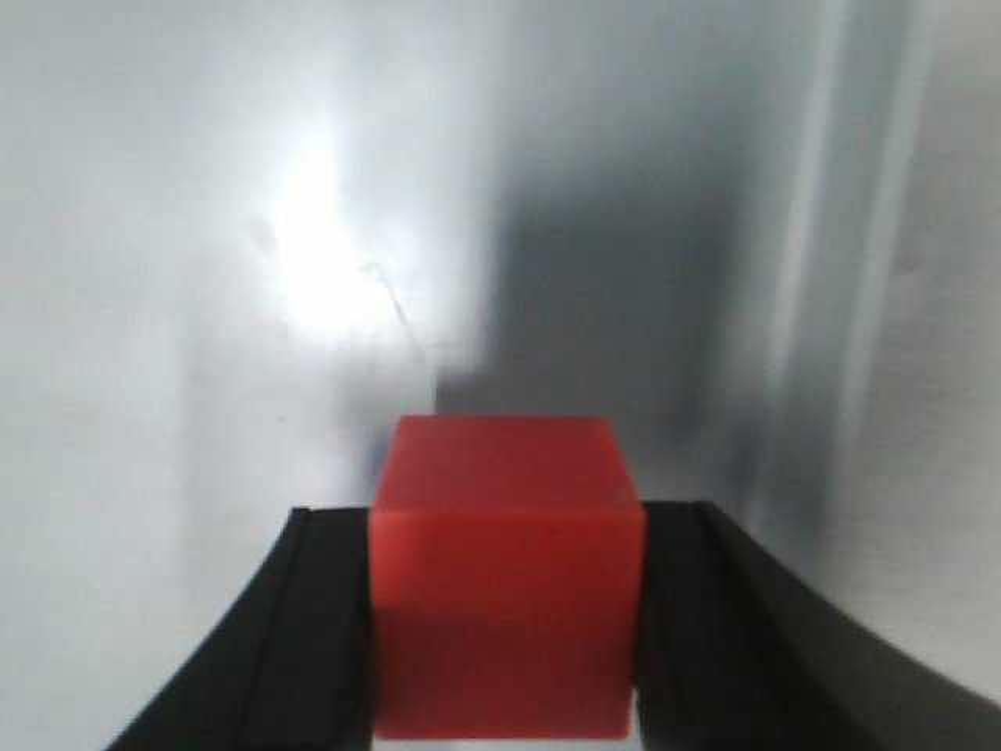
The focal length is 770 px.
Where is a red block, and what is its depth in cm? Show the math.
Location: (509, 523)
Opposite edges: (371, 577), (640, 577)
Span in the image = 640 - 371 = 269 px
Actual span ≈ 3.2 cm
Depth = focal length × actual span / span in the image = 770 × 3.2 / 269 = 9.2 cm
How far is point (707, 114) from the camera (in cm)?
14.3
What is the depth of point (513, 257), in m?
0.15
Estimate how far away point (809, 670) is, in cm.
7.2
